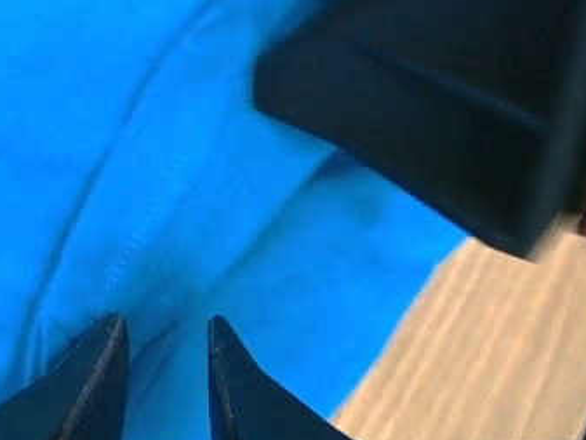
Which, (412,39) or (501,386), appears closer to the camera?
(412,39)

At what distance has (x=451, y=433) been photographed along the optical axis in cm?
22.5

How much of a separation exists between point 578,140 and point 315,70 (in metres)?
0.060

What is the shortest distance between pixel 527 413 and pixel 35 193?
0.187 m

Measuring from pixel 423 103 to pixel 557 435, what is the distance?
170mm

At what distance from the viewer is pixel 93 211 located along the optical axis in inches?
5.74

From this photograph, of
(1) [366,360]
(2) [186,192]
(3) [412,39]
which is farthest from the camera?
(1) [366,360]

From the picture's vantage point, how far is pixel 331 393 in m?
0.182

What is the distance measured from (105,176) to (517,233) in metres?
0.084

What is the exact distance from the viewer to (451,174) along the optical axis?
0.138 m

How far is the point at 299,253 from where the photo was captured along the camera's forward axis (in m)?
0.177

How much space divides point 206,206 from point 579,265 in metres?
0.161

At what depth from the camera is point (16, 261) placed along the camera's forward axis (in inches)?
5.36

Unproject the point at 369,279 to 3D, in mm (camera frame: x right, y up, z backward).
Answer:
(20, -16, -191)

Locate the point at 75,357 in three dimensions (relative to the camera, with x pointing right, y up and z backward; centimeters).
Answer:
(-3.7, -2.3, -11.1)

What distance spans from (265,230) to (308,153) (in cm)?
2.3

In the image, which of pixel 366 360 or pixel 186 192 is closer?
pixel 186 192

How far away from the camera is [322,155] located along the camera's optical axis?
0.586 feet

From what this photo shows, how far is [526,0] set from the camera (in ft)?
0.387

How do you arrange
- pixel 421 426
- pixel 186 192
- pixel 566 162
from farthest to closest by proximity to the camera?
pixel 421 426 > pixel 186 192 > pixel 566 162

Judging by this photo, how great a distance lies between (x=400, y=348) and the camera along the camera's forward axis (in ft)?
0.695

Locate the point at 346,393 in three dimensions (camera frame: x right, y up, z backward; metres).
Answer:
(0.014, -0.047, -0.185)

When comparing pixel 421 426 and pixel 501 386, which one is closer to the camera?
pixel 421 426
